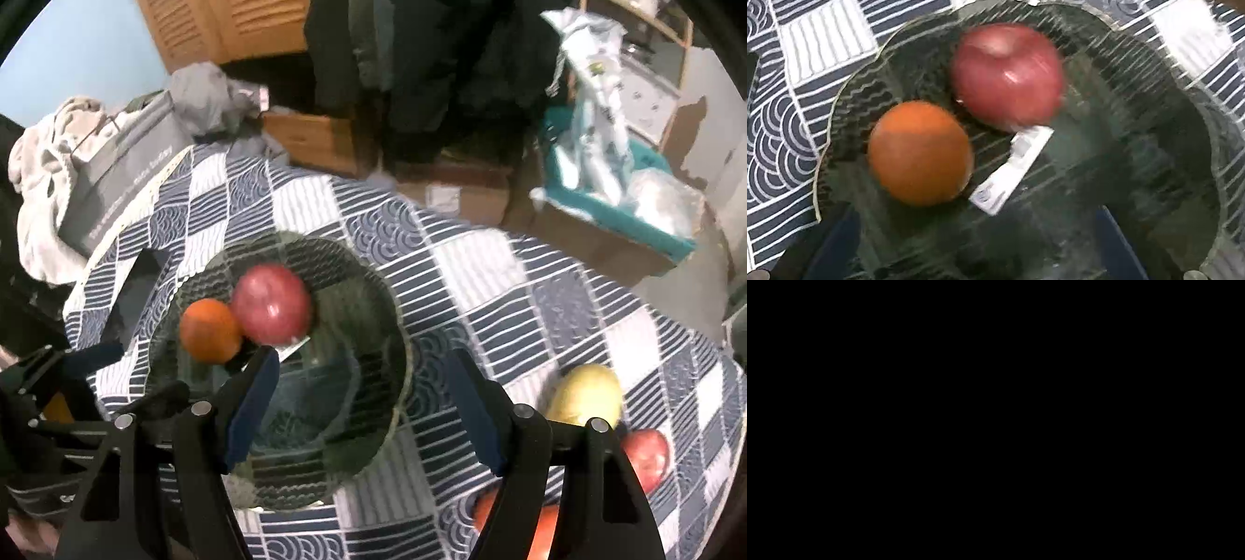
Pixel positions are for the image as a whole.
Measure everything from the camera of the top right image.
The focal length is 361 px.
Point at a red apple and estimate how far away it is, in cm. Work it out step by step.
Position in the image: (1007, 76)
Endpoints: (952, 87), (1062, 67)
Size in pixels = √((1062 - 952)² + (87 - 67)²) = 112 px
True size ≈ 7.0 cm
Distance = focal length × true size / size in pixels = 361 × 7.0 / 112 = 22.6 cm
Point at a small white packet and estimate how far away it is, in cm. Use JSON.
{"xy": [1012, 165], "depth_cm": 24.3}
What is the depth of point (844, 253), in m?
0.094
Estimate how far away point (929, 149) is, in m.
0.191
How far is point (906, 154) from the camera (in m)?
0.187
